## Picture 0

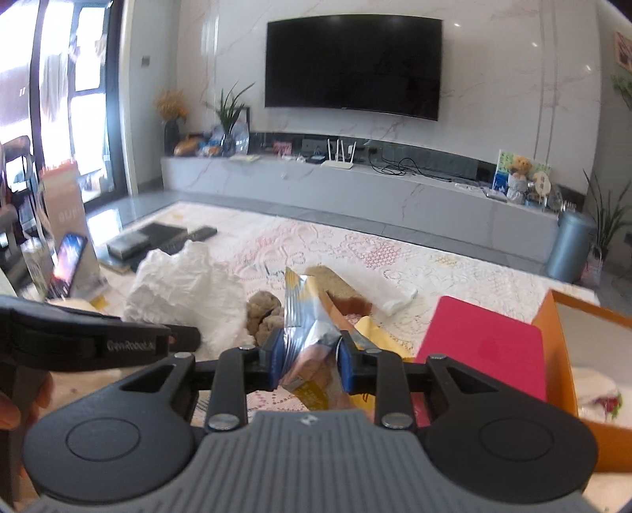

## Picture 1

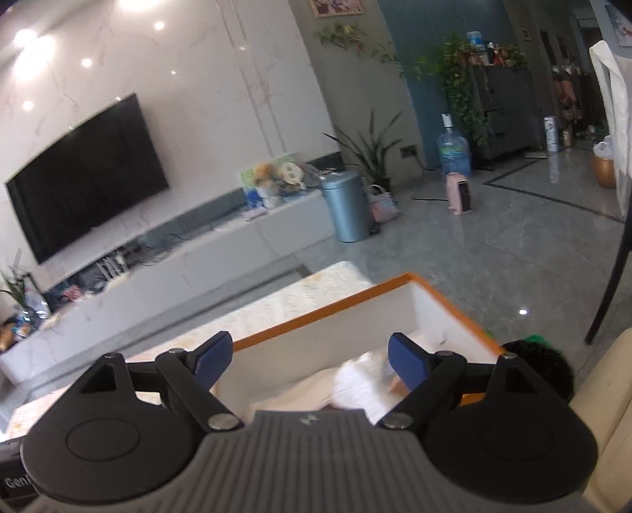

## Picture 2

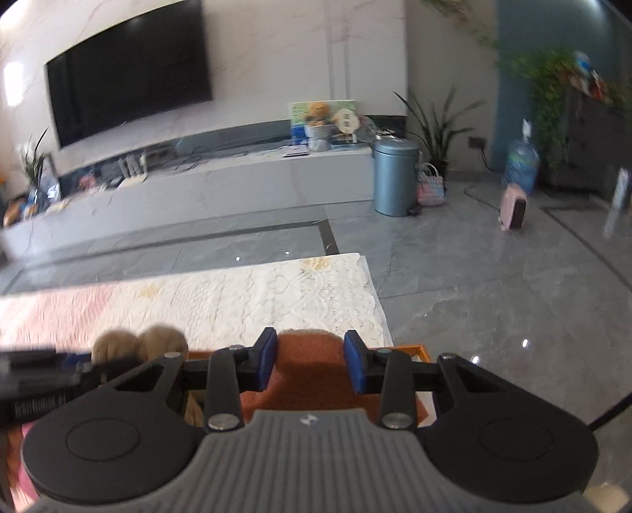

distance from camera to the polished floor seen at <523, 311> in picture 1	86.4 cm.
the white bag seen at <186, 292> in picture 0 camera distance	18.8 cm.
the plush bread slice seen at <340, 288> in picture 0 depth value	43.2 cm.
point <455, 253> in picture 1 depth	132.4 cm.
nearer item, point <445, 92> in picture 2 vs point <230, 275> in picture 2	Point <230, 275> in picture 2.
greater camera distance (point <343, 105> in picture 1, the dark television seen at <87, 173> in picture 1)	Point <343, 105> in picture 1.
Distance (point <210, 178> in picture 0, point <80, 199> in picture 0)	192.0 cm.
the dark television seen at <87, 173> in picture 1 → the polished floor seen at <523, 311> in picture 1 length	236.7 cm.
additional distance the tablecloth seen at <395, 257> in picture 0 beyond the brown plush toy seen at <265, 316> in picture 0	24.1 cm.
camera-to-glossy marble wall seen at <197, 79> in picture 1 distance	150.7 cm.
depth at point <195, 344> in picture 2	41.1 cm.
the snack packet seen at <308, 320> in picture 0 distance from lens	12.2 cm.
